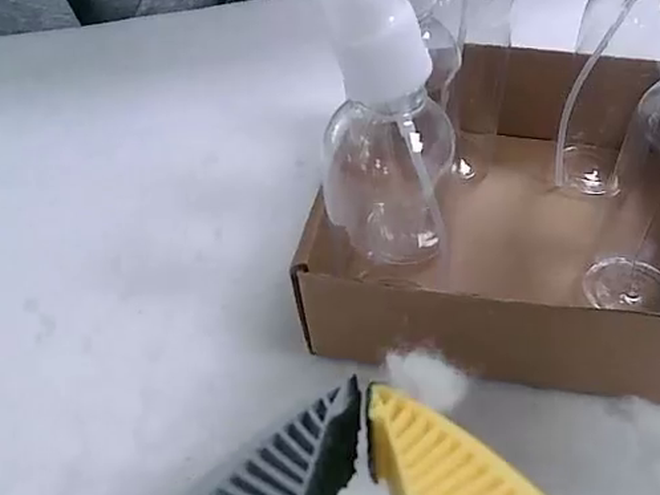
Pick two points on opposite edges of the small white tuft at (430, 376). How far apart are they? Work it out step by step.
Physical span ≈ 3.2 cm
Edge pixels: (388, 353), (464, 396)
Span in the image = √((464 - 388)² + (396 - 353)²) = 87 px
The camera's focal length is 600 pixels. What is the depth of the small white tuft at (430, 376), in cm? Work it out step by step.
Distance from the camera = focal length · physical span / span in the image = 600 · 3.2 / 87 = 22.1 cm
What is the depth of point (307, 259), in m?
0.202
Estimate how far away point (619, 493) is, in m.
0.198
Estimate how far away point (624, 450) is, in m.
0.208
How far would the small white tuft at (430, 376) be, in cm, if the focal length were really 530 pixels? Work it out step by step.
Distance from the camera = focal length · physical span / span in the image = 530 · 3.2 / 87 = 19.5 cm
